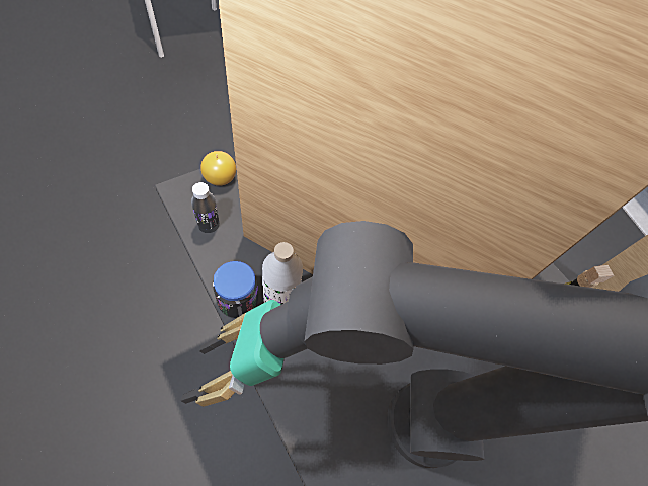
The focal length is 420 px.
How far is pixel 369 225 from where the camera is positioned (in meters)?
0.433

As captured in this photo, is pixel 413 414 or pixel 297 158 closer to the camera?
pixel 297 158

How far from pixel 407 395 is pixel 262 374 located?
0.362 metres

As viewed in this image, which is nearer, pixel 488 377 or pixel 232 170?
pixel 488 377

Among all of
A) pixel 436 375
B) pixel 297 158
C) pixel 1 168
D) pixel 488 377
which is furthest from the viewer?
pixel 1 168

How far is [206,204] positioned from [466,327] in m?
0.599

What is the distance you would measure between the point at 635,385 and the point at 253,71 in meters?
0.509

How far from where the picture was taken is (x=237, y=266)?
2.533ft

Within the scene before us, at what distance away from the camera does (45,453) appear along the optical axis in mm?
1373

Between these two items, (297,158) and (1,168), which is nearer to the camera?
(297,158)

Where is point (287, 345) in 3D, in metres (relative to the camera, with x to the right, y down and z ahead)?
(-0.042, 0.116, 0.478)

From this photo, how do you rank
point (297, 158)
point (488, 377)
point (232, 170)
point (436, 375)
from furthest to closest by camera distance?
point (232, 170) > point (436, 375) > point (297, 158) > point (488, 377)

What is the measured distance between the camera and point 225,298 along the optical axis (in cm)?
74.7

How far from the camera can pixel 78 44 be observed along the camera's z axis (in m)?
2.356

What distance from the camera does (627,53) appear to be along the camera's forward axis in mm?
320

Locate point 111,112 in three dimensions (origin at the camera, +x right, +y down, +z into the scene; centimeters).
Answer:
(-106.8, -65.5, 213.1)

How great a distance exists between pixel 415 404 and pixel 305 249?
0.339 meters

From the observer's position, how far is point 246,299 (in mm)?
762

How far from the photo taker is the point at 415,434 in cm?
64.6

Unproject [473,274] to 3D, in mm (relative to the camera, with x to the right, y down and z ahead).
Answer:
(140, 30, 398)

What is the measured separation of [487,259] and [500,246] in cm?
3.7

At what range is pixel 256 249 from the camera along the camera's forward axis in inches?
35.59

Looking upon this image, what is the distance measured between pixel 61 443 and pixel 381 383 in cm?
120.9
